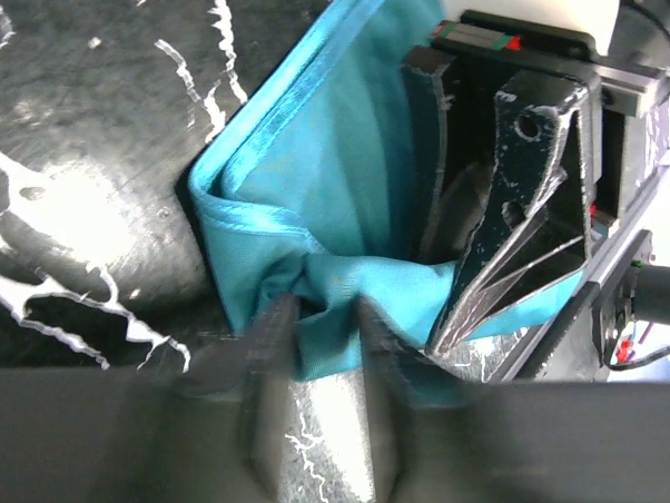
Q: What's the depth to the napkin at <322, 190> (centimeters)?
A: 18 cm, roughly.
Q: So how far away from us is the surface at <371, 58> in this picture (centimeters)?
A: Maybe 19 cm.
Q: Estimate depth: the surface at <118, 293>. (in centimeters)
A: Looks like 13 cm.
